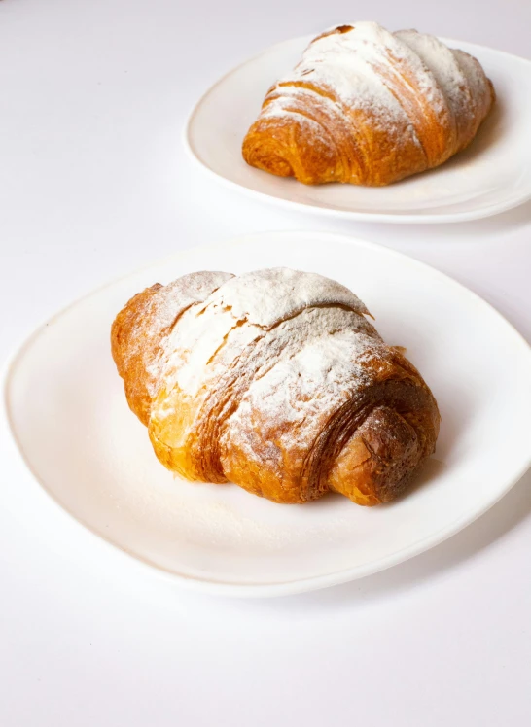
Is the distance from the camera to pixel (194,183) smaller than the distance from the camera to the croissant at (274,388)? nope
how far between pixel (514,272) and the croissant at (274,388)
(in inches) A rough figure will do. approximately 7 inches
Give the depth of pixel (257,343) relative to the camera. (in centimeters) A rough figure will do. approximately 50 centimeters
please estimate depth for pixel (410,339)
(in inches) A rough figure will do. approximately 23 inches
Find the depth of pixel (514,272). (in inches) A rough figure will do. approximately 25 inches
